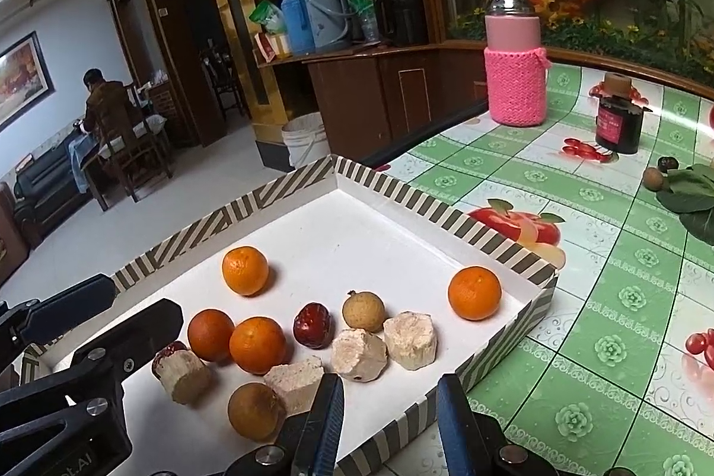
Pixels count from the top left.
<question>If this photo were rotated 180 degrees, would the dark jar end up to the left or right of the small dark red fruit at pixel (313,325)?</question>
<answer>Left.</answer>
<question>First claim: the dark jar is closer to the camera than the small dark red fruit at pixel (313,325). Second claim: the small dark red fruit at pixel (313,325) is closer to the camera than the dark jar. Which should be accepted, the second claim or the first claim?</question>
<answer>The second claim.</answer>
<question>If the small dark red fruit at pixel (313,325) slid into the dark jar, which way would the dark jar get knocked from the camera's view, right or left?</question>
<answer>Right.</answer>
<question>Which of the dark jar or the small dark red fruit at pixel (313,325) would leave less free room in a box after being packed?</question>
<answer>The dark jar.</answer>
<question>A tally swapped the sizes of the two items. Which item, the dark jar or the small dark red fruit at pixel (313,325), did it record as the large one?</question>
<answer>The small dark red fruit.</answer>
<question>Is it true that the small dark red fruit at pixel (313,325) is closer to the camera than the dark jar?</question>
<answer>Yes.</answer>
